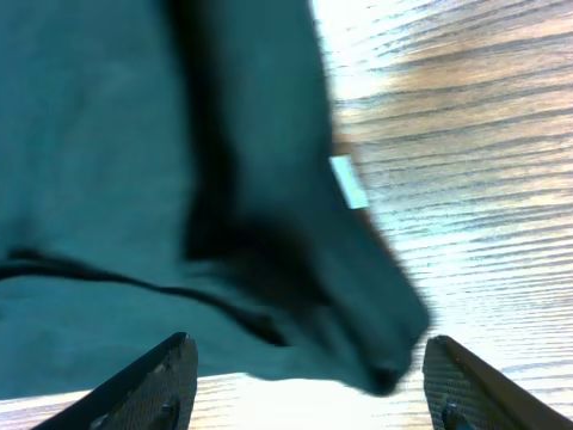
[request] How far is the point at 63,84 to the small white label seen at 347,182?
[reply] That's roughly 12.9 centimeters.
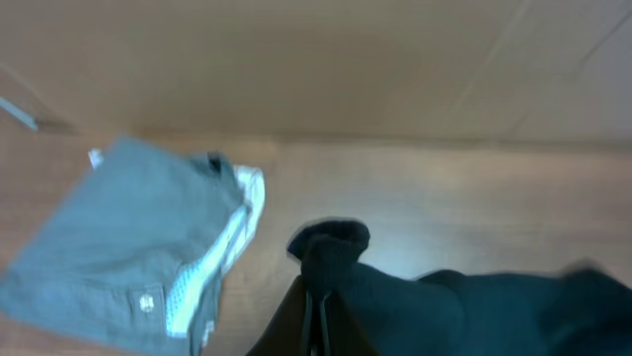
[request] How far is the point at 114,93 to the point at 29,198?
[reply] That's roughly 25.5 centimeters.
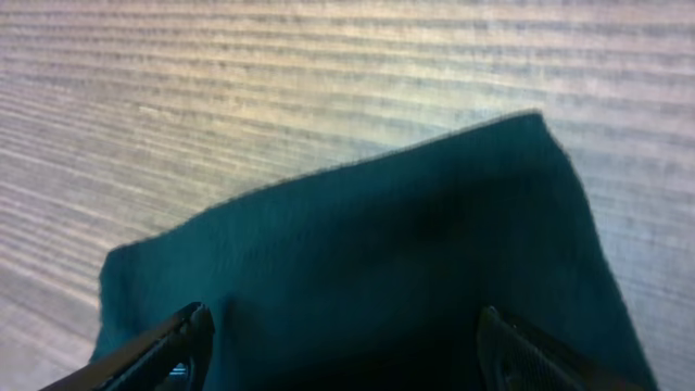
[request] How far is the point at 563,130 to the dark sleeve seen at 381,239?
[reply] That's roughly 6.5 centimeters.
